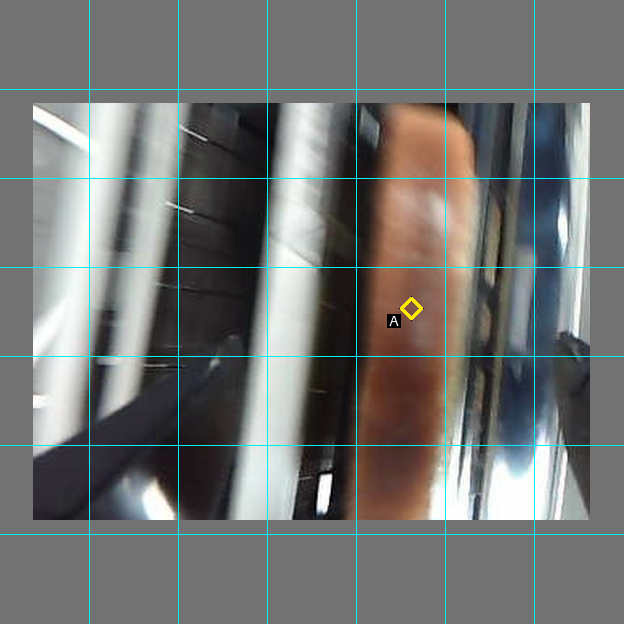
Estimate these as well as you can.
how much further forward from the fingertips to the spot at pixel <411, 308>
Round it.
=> 0.06 meters
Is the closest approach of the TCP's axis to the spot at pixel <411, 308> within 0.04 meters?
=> yes
